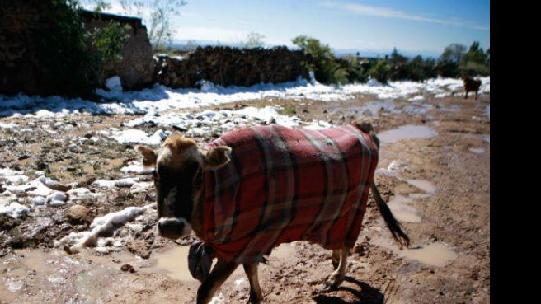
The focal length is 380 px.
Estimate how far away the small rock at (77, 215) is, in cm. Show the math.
Endpoints: (66, 214), (90, 214)
Actual size: about 29.2 cm
Size in pixels = 90 - 66 = 24 px
Depth = focal length * actual size / size in pixels = 380 * 29.2 / 24 = 462.3 cm
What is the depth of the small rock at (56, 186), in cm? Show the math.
Endpoints: (45, 184), (70, 189)
Actual size: about 35.4 cm
Size in pixels = sqrt((70 - 45)^2 + (189 - 184)^2) = 25 px
Depth = focal length * actual size / size in pixels = 380 * 35.4 / 25 = 538.1 cm
